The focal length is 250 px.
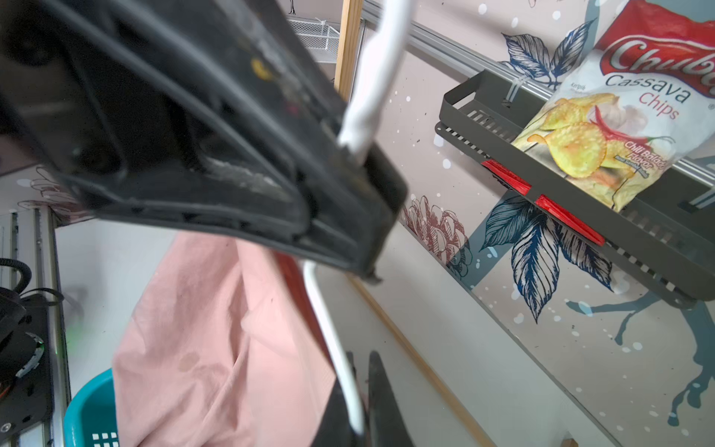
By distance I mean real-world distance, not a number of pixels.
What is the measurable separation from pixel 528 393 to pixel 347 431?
2.093 feet

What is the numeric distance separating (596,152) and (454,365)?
42.1cm

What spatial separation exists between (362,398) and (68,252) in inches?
27.32

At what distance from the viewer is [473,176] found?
0.602 meters

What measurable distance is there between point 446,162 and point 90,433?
731mm

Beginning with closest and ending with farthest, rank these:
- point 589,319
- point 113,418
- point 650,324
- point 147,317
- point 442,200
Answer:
point 147,317, point 113,418, point 650,324, point 589,319, point 442,200

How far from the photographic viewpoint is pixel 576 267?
1.645 feet

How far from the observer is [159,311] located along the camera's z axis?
0.807 feet

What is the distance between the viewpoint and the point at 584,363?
0.531m

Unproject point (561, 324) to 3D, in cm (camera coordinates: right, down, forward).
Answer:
(44.3, 21.1, 54.7)

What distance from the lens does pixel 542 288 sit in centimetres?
55.8

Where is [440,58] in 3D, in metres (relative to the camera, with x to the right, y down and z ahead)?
(0.171, -0.314, 0.522)

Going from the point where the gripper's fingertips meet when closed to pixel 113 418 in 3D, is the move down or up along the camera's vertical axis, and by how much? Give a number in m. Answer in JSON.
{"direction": "down", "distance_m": 0.173}

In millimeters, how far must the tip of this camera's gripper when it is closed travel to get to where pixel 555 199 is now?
373

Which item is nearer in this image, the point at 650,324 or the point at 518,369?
the point at 650,324

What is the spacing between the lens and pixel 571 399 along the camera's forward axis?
20.79 inches

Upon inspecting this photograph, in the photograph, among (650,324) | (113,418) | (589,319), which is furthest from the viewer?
(589,319)

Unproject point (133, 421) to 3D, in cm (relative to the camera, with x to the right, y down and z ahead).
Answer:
(-23.0, 19.2, 25.6)

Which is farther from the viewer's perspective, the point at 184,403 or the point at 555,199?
the point at 555,199

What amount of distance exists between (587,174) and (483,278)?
0.386 metres

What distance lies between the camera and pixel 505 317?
63.1 cm

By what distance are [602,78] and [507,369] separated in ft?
1.688

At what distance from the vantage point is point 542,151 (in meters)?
0.348

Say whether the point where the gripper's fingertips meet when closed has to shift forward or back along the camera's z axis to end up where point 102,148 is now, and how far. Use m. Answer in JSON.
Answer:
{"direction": "back", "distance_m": 0.039}

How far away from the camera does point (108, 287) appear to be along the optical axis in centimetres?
45.9

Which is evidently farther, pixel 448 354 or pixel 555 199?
pixel 448 354

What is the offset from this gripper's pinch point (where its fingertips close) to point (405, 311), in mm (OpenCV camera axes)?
(106, 141, 472)
